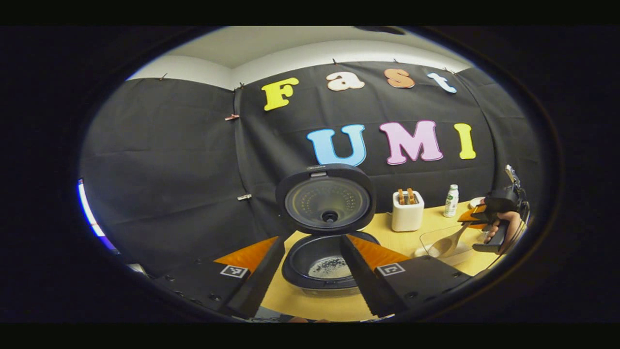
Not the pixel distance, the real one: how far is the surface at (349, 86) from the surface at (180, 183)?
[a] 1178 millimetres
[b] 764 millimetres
a

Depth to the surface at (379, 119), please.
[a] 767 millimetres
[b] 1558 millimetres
a

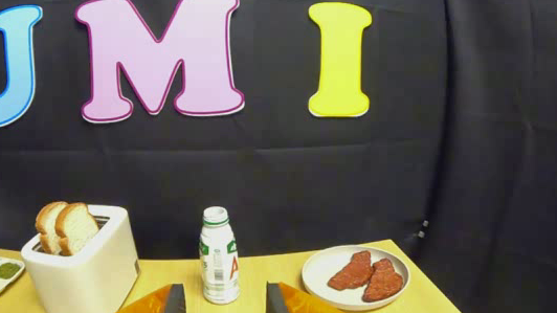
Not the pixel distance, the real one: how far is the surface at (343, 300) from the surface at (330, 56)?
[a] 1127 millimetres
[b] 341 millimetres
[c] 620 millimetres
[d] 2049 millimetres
c

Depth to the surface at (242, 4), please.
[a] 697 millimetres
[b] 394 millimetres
a

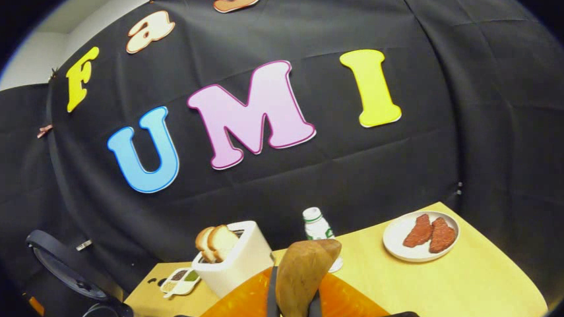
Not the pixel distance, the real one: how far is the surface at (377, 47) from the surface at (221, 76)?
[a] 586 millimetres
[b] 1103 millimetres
a

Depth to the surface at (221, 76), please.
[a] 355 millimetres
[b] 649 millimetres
b

